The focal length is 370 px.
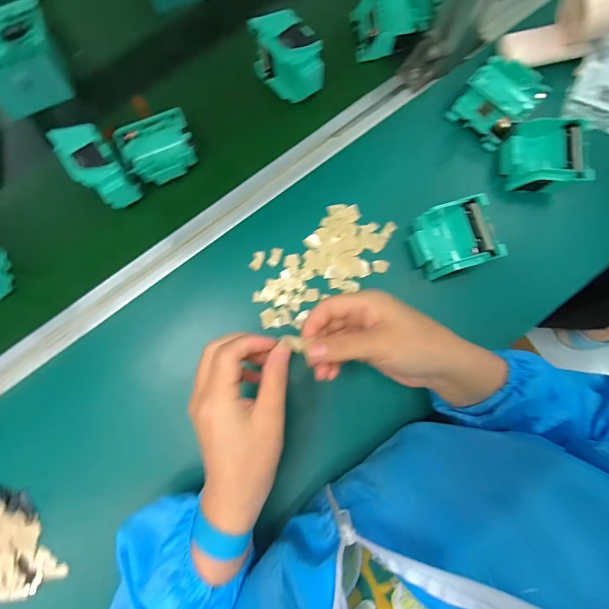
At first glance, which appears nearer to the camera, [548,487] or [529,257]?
[548,487]

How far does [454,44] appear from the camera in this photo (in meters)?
0.403

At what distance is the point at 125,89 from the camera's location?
0.481 m

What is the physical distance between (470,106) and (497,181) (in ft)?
0.301

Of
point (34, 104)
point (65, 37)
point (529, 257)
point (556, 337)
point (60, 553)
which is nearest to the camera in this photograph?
point (60, 553)

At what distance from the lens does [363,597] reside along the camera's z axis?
0.227 m

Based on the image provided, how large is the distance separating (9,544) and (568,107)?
79.1 cm

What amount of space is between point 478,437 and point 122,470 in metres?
0.381

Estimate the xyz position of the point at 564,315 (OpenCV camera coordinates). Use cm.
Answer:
(71.2, 3.1, 100.9)

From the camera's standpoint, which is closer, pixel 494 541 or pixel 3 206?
pixel 494 541

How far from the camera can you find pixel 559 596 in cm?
18.4

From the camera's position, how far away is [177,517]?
12.52 inches

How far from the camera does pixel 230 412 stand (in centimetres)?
26.8

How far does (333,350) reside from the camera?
0.974ft

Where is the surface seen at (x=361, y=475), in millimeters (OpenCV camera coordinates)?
(49, 146, 315)

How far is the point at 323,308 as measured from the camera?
0.314m

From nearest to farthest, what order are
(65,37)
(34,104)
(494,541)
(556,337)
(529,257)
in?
1. (494,541)
2. (34,104)
3. (65,37)
4. (529,257)
5. (556,337)

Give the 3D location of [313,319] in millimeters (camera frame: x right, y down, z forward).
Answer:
(8, 13, 314)

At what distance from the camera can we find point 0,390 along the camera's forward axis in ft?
1.281

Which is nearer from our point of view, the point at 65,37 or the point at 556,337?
the point at 65,37

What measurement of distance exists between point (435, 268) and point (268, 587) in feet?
1.064

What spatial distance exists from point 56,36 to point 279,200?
0.358 metres

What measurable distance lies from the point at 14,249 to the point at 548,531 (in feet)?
1.852
